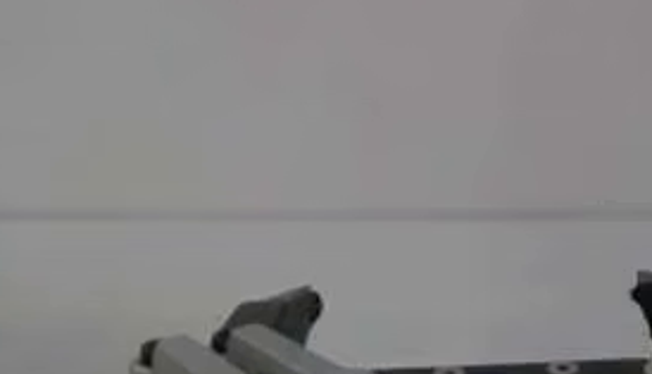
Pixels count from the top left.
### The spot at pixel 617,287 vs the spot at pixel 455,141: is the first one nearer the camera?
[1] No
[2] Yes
[2]

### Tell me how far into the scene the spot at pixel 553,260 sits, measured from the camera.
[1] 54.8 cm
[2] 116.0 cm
[1]

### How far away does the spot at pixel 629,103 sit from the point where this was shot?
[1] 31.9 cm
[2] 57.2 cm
[2]

